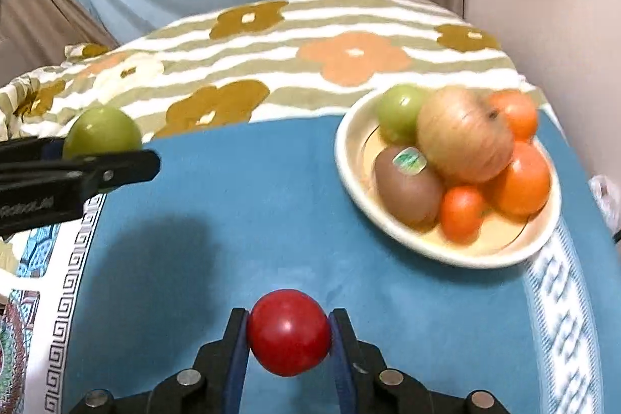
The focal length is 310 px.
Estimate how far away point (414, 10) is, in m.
0.774
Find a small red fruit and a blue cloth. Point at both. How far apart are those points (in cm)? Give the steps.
Small red fruit: pixel (287, 325), depth ≈ 10.4 cm
Blue cloth: pixel (248, 212), depth ≈ 25.8 cm
Gap across the image ≈ 6.3 cm
Depth gap = 25.8 - 10.4 = 15.4 cm
Total distance = √(gap across the image² + depth gap²) = √(6.3² + 15.4²) = 16.6 cm
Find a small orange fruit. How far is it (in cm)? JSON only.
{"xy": [519, 111], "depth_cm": 18.6}
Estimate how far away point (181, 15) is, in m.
1.137
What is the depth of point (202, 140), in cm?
31.9
